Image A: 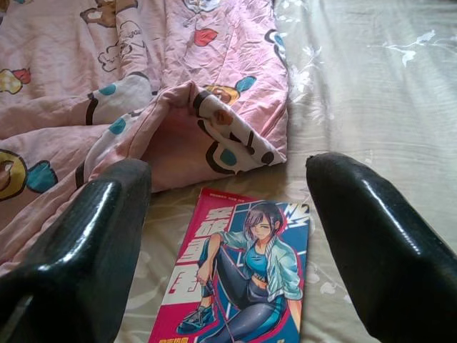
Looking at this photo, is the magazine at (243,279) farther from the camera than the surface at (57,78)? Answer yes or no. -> No.
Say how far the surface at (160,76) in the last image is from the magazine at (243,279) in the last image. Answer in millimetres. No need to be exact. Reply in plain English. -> Straight line: 373 millimetres.
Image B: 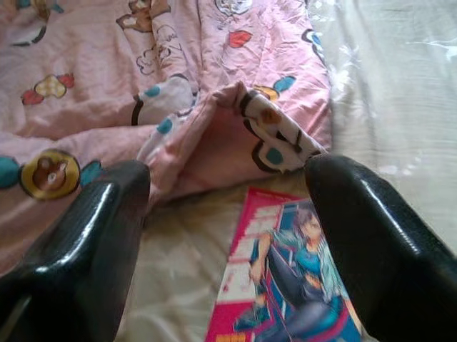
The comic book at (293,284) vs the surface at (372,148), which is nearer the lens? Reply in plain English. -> It's the comic book at (293,284).
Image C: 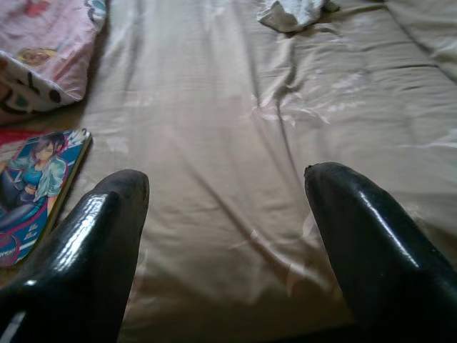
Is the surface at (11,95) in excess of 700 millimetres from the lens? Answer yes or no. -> No.
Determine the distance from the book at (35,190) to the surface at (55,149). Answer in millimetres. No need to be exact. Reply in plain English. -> roughly 72 millimetres
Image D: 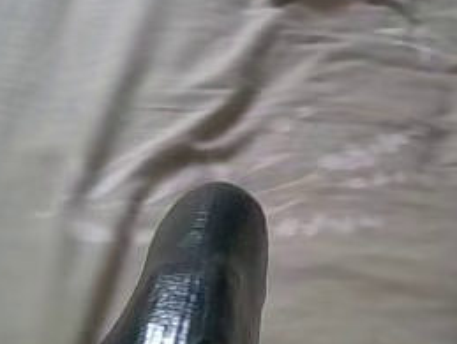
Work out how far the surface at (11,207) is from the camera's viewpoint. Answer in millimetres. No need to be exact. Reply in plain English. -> Maybe 460 millimetres.
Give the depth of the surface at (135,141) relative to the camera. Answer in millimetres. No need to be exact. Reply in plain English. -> About 491 millimetres.
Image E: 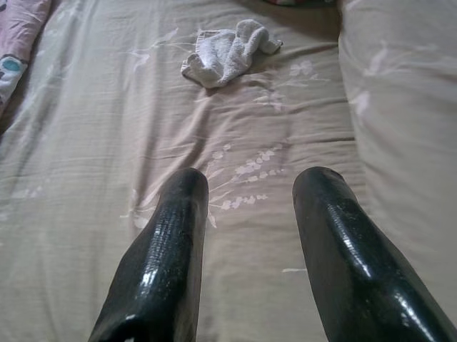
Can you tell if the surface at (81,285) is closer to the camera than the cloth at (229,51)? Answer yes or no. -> Yes.
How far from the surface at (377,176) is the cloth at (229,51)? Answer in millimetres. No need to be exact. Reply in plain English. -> I get 379 millimetres.
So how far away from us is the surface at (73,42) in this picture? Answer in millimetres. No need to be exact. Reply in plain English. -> That's 684 millimetres.
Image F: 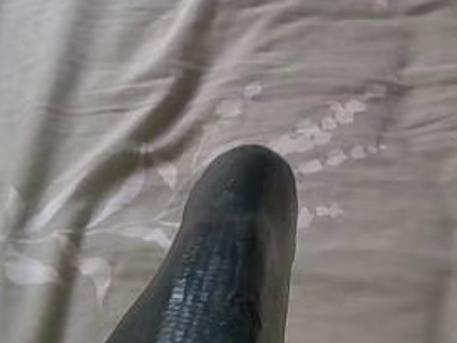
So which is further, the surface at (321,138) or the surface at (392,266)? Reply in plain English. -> Probably the surface at (321,138).
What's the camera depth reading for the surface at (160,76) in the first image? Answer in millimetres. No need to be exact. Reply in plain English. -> Somewhere near 514 millimetres.
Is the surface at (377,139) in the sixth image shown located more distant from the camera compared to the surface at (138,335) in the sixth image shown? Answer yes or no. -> Yes.
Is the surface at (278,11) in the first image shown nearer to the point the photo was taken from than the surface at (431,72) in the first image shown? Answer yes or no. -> No.
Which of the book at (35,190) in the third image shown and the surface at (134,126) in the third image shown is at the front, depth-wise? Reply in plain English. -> That would be the book at (35,190) in the third image shown.
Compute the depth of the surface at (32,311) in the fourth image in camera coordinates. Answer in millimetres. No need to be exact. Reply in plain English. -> That's 408 millimetres.
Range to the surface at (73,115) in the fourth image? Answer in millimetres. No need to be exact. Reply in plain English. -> 511 millimetres from the camera.
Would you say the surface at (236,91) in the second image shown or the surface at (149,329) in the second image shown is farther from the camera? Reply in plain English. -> The more distant is the surface at (236,91) in the second image shown.
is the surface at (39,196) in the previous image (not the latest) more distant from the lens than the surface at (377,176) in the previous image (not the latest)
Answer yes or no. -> Yes.
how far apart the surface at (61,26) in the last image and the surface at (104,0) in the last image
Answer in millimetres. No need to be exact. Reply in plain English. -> The distance is about 37 millimetres.
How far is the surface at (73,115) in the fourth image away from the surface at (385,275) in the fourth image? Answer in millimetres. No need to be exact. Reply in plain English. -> Roughly 243 millimetres in a straight line.
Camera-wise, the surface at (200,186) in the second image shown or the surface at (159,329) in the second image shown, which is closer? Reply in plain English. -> The surface at (159,329) in the second image shown is closer to the camera.
